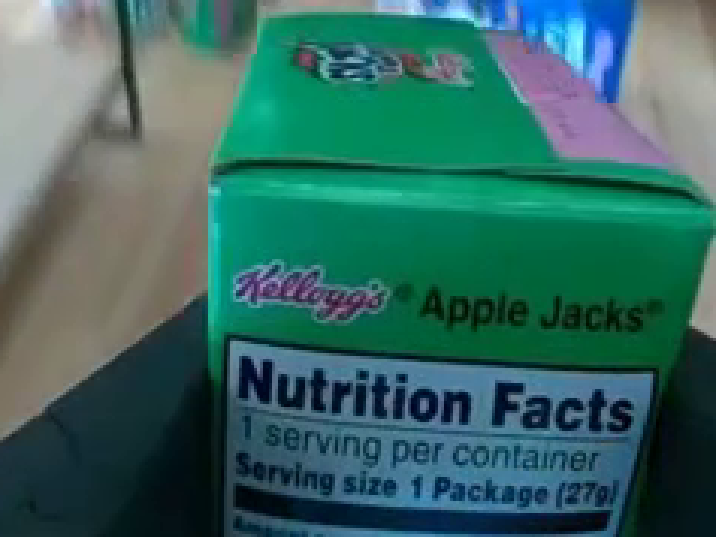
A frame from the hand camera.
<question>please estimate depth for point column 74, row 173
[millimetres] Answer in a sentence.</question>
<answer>Looking through the camera, point column 74, row 173 is about 454 mm away.</answer>
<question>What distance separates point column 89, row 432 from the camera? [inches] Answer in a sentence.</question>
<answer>From the viewpoint of this photo, point column 89, row 432 is 2.8 in away.</answer>
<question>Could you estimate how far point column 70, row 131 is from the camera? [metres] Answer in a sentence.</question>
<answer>Point column 70, row 131 sits 0.403 m from the camera.</answer>
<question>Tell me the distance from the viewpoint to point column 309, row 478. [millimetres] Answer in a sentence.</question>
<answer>The camera is separated from point column 309, row 478 by 84 mm.</answer>
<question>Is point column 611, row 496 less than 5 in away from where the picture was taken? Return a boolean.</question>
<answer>true</answer>
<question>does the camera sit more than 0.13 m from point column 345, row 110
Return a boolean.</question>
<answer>false</answer>
